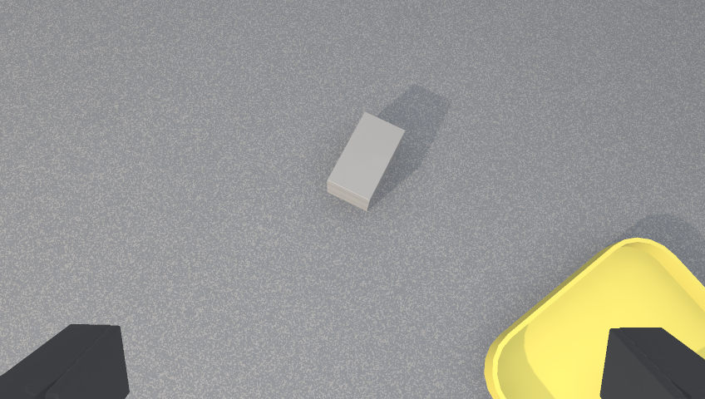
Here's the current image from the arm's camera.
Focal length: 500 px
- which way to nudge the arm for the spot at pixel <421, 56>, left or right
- Right.
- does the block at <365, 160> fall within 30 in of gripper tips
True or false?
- True.
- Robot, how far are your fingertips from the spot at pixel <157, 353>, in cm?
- 28.9 cm.
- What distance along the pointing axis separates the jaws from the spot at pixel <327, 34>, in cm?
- 36.4 cm.
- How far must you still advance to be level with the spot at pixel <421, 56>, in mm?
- 358 mm.
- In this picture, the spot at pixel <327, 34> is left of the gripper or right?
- Left.
